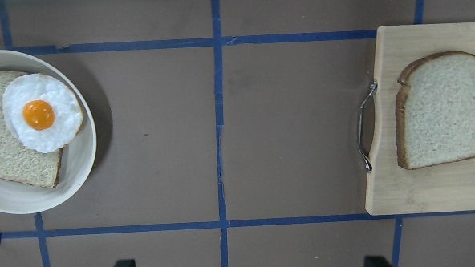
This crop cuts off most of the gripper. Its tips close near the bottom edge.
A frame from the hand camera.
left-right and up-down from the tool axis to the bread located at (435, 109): right 24.0 cm, up 5.3 cm
